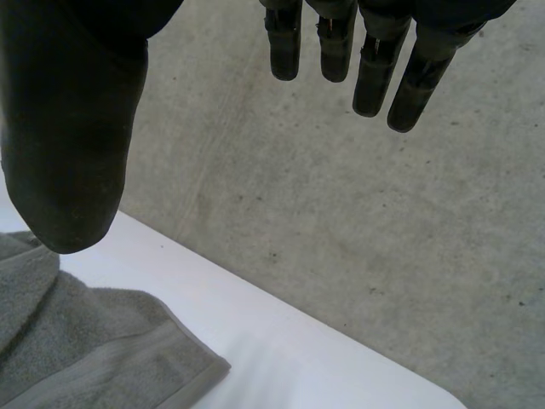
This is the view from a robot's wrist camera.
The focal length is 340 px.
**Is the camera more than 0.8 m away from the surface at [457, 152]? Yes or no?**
No

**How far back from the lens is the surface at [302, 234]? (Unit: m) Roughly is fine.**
0.67 m

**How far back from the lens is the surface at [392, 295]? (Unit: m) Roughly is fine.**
0.63 m

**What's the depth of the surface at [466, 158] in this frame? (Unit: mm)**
581 mm

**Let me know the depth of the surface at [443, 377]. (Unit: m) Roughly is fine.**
0.63 m

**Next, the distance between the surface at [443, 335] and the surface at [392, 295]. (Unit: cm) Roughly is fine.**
11 cm

